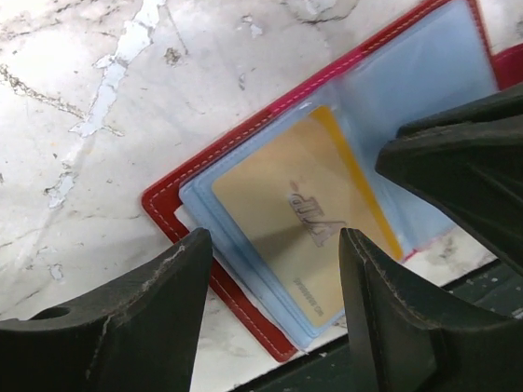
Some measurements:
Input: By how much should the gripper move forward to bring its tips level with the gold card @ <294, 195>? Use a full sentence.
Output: The fingertips would come level with the gold card @ <294, 195> after a forward move of 0.020 metres.
